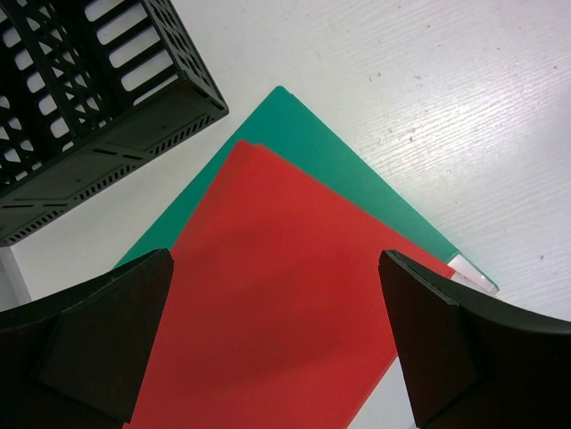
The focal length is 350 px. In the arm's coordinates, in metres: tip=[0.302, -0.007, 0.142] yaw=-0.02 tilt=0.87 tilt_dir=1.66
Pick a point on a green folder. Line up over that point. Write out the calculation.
Green folder: pixel (282, 124)
Spot straight below the gripper: (302, 236)
Error right in the picture ≈ -0.018 m
Error up in the picture ≈ 0.094 m
Picture right, in the arm's axes = (cos(yaw), sin(yaw)) = (cos(-0.02), sin(-0.02)) = (1.000, -0.020)
Picture up, in the arm's axes = (-sin(yaw), cos(yaw)) = (0.020, 1.000)
Move = error right × picture right + error up × picture up = -0.018 × (1.000, -0.020) + 0.094 × (0.020, 1.000) = (-0.016, 0.094) m
New position = tip + move = (0.302, -0.007) + (-0.016, 0.094) = (0.286, 0.087) m
Length of the move = √((-0.016)² + 0.094²) = 0.095 m
Already lined up (within 0.02 m)? 0.095 ≥ 0.02, so no
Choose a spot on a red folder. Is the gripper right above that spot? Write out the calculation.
Red folder: pixel (274, 337)
Spot straight below the gripper: (302, 236)
Error right in the picture ≈ -0.023 m
Error up in the picture ≈ -0.081 m
Picture right, in the arm's axes = (cos(yaw), sin(yaw)) = (cos(-0.02), sin(-0.02)) = (1.000, -0.020)
Picture up, in the arm's axes = (-sin(yaw), cos(yaw)) = (0.020, 1.000)
Move = error right × picture right + error up × picture up = -0.023 × (1.000, -0.020) + (-0.081) × (0.020, 1.000) = (-0.025, -0.081) m
New position = tip + move = (0.302, -0.007) + (-0.025, -0.081) = (0.277, -0.088) m
Length of the move = √((-0.025)² + (-0.081)²) = 0.085 m
Lined up (within 0.02 m)? 0.085 ≥ 0.02, so no
